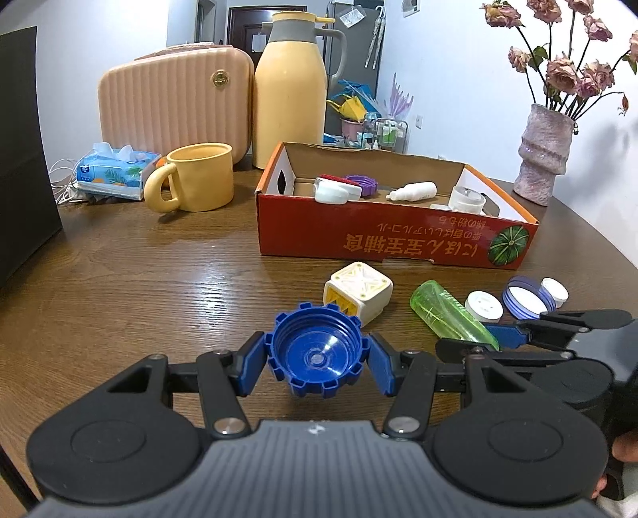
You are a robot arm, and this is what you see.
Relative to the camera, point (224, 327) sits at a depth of 23 cm.
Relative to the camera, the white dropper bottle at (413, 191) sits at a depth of 44 cm.
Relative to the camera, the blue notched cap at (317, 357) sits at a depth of 15 cm.
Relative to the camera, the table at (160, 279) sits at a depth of 27 cm.
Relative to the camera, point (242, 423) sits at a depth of 6 cm.
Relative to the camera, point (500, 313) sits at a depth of 25 cm.
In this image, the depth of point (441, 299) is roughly 22 cm.
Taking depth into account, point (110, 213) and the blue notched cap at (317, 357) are 41 cm apart.
